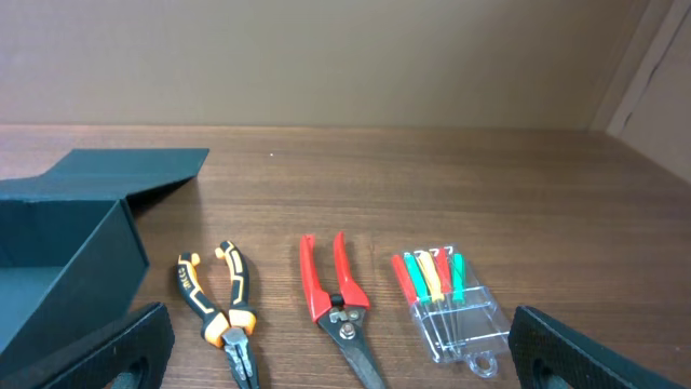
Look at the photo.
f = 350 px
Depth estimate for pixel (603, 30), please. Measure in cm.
55.3 cm

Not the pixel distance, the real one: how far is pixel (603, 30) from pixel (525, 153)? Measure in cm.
23.0 cm

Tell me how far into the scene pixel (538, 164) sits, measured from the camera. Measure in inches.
21.0 in

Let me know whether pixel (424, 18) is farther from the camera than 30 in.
no

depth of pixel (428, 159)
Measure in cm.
53.6 cm

